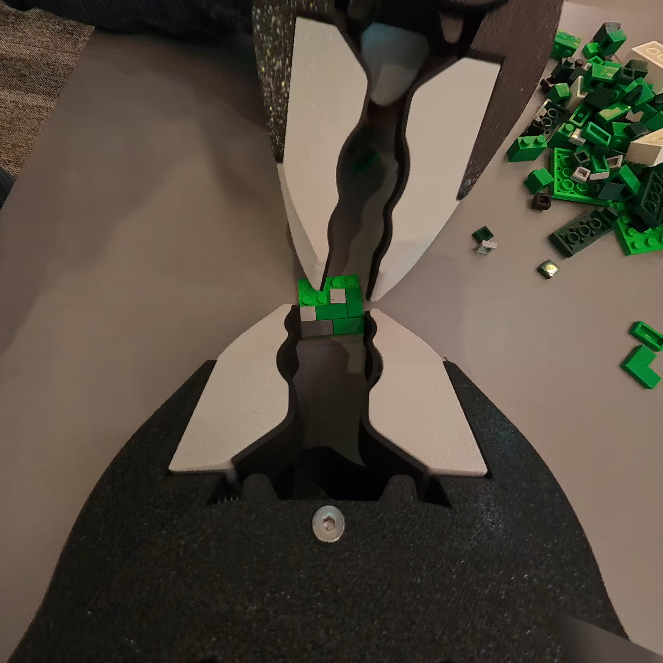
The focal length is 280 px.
[INFO] measured depth of the point at (308, 58): 9 centimeters
[INFO] the point at (620, 213) distance to camera: 16 centimeters
[INFO] nearer item, the point at (115, 114) vs the point at (507, 479): the point at (507, 479)
[INFO] the point at (234, 256) camera depth: 15 centimeters
[INFO] the point at (309, 432) distance to camera: 13 centimeters
[INFO] the point at (617, 331) distance from lens: 15 centimeters
